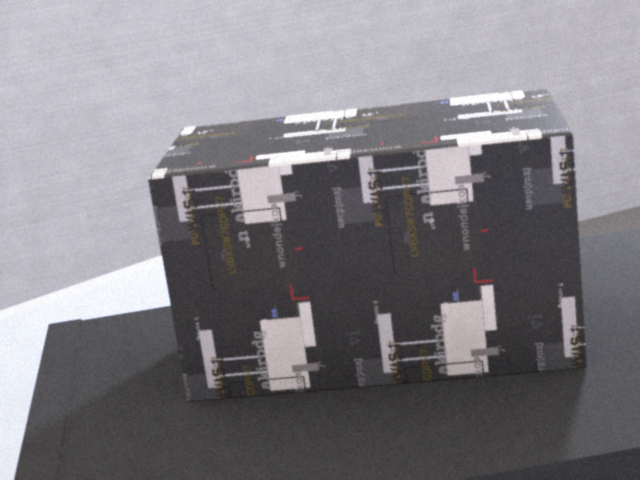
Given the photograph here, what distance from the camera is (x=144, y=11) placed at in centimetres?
323.6

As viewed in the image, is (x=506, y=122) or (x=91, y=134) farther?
(x=91, y=134)

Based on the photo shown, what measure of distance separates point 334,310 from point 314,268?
15 mm

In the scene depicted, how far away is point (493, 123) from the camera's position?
14.40 inches

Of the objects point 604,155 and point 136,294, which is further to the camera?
point 604,155

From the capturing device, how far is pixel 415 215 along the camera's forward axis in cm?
35.6

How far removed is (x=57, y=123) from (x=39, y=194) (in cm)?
20.0

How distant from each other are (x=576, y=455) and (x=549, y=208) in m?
0.074

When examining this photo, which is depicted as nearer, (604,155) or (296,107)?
(296,107)

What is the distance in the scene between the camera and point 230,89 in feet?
11.092

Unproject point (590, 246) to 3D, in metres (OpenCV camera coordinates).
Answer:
(0.105, 0.003, 0.469)

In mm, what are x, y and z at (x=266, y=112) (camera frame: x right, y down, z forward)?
(-153, -364, 3437)

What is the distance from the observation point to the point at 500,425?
0.343m

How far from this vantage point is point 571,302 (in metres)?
0.362

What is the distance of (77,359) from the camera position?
1.400 ft

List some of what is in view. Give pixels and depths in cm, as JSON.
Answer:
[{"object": "box", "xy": [373, 246], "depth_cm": 36.0}]

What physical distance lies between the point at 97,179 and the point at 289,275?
3010 mm

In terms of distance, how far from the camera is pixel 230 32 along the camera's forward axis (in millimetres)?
3338
